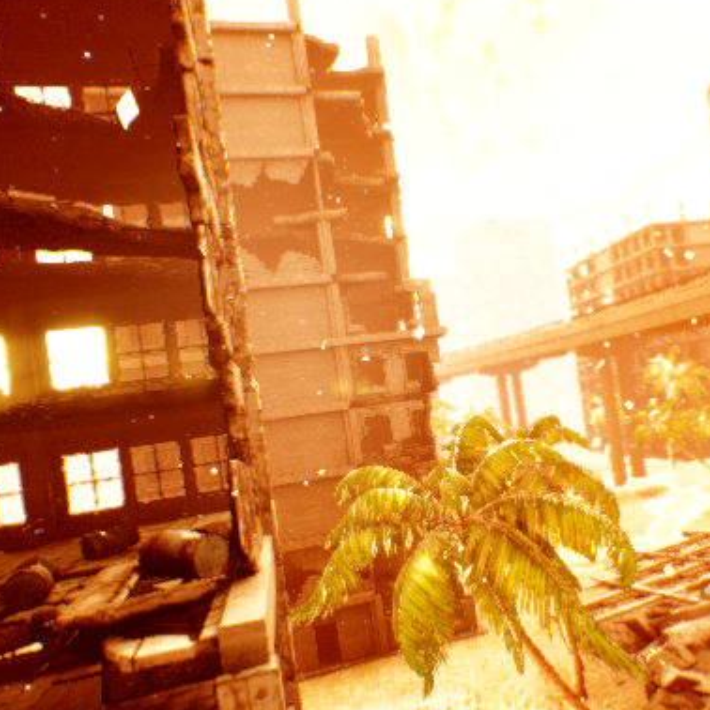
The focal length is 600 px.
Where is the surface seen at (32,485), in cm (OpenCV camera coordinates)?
(-733, 311, 1501)

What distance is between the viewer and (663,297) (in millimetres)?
52322

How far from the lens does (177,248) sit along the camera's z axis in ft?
34.9

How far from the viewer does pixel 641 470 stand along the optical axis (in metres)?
68.8

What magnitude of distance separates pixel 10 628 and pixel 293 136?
26.8 m

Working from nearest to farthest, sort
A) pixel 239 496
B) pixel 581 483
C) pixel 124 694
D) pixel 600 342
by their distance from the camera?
1. pixel 124 694
2. pixel 239 496
3. pixel 581 483
4. pixel 600 342

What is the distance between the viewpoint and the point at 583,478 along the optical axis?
2198cm

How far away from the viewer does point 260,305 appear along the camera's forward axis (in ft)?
97.9

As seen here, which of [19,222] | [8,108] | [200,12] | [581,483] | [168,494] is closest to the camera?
[19,222]

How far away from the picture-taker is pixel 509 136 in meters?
6.58

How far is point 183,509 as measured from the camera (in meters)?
15.5

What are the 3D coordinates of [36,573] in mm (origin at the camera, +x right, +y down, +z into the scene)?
(-4355, 3094, 8920)

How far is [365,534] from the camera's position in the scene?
15517 mm

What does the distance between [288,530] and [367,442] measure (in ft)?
38.7

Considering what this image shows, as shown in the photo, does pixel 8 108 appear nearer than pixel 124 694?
No

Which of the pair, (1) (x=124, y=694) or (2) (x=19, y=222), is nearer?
(1) (x=124, y=694)

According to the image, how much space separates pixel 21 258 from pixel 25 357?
2375 millimetres

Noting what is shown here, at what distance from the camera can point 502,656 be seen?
1026 inches

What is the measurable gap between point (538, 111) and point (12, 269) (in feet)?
37.2

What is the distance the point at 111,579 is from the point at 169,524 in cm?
722

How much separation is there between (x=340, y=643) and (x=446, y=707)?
305 inches

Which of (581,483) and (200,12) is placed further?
(581,483)

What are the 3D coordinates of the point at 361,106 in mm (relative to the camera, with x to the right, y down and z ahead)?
(589, -12533, 31756)
